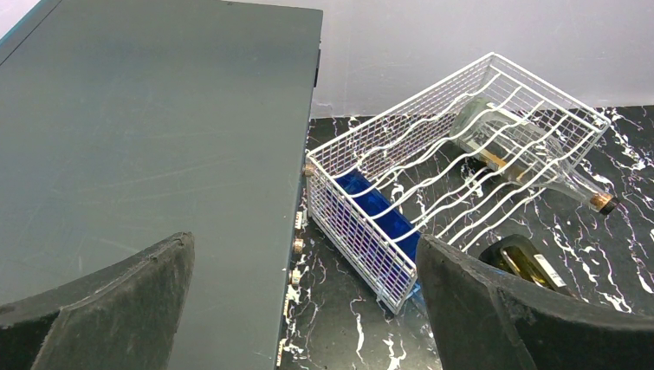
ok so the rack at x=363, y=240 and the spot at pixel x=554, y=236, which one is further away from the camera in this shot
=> The spot at pixel x=554, y=236 sits farther back.
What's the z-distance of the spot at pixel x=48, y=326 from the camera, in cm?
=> I'd say 6 cm.
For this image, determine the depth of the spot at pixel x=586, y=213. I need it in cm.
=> It's roughly 61 cm from the lens.
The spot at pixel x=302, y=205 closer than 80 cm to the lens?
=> yes
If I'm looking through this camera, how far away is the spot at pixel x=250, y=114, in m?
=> It's about 0.30 m away.
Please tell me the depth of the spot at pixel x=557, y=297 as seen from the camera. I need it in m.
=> Roughly 0.09 m from the viewpoint.
